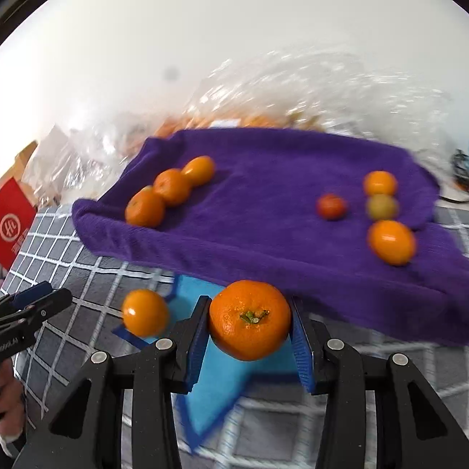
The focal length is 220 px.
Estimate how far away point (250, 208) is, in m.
0.209
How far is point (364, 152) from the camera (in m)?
0.227
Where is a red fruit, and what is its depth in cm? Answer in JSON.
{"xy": [332, 206], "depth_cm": 17.7}
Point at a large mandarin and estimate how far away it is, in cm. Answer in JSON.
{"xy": [250, 319], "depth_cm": 9.2}
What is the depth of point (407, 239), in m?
0.133
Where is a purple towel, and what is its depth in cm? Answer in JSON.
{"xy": [263, 231], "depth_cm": 18.8}
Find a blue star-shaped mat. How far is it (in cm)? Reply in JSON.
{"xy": [224, 375], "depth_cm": 12.0}
